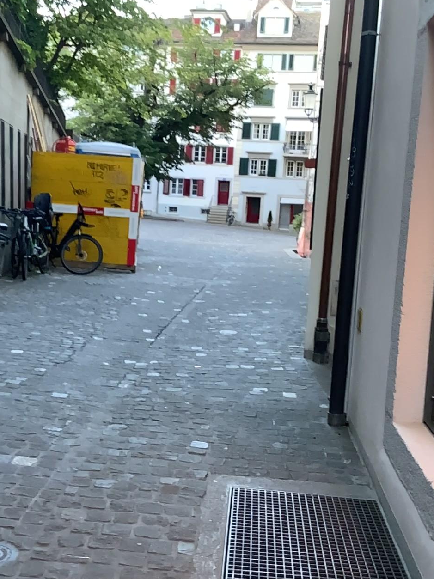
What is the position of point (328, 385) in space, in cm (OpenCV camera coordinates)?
(73, 62, 485)

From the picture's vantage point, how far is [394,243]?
11.6 feet

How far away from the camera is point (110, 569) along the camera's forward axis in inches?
100

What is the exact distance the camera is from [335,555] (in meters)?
2.78

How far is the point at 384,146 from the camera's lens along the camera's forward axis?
388cm

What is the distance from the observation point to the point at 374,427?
3659 mm

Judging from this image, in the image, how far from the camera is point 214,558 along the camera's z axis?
8.80ft

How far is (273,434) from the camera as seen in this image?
13.8 ft

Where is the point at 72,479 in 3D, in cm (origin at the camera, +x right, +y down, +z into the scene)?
(-64, 84, 331)

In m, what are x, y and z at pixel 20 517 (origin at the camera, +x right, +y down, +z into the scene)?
(-0.76, 0.88, 2.88)

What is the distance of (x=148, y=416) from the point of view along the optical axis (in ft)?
14.4

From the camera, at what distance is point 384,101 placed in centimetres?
396
